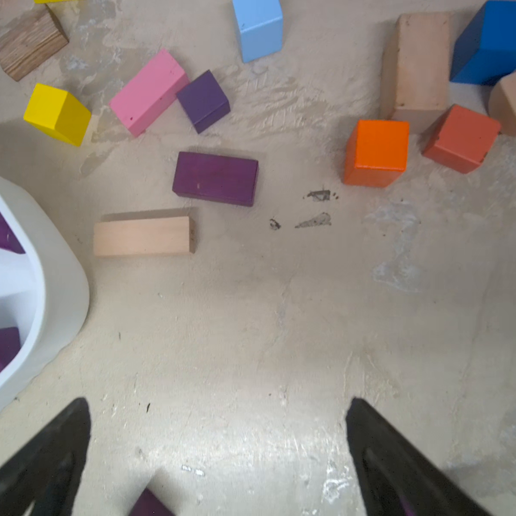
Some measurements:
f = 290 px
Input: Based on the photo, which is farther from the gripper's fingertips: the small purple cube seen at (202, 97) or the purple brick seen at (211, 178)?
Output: the small purple cube
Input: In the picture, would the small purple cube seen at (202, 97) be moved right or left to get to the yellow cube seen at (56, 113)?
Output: left
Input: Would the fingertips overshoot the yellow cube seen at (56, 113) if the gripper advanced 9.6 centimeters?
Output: no
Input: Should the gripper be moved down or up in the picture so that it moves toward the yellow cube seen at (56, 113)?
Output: up
